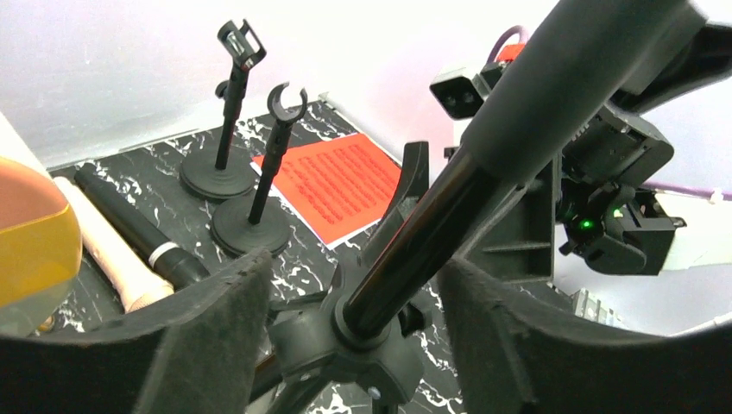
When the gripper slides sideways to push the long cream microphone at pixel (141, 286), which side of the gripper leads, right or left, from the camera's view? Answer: left
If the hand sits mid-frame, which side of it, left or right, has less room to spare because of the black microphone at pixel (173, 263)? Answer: left
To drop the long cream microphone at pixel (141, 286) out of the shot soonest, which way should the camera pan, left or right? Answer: right
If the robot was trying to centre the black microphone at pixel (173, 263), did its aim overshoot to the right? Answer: yes
